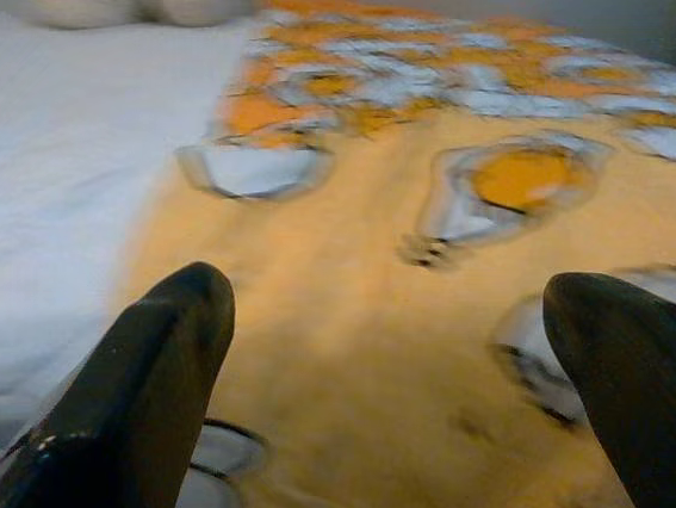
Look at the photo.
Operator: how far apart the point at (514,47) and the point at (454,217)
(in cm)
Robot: 71.8 cm
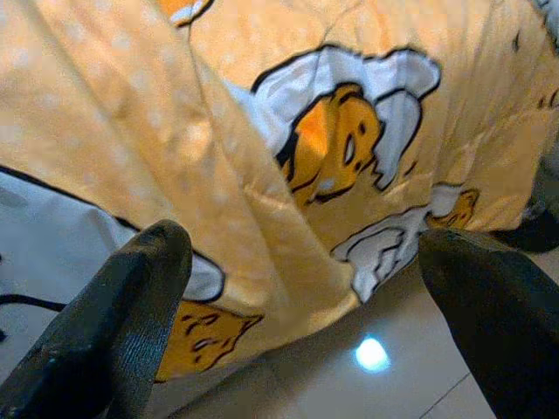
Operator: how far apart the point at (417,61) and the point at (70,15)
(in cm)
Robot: 30.3 cm
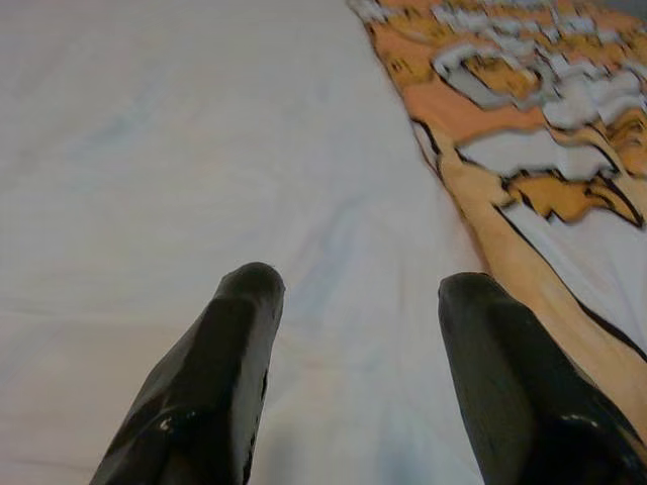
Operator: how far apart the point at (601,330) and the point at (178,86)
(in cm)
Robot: 39.2 cm
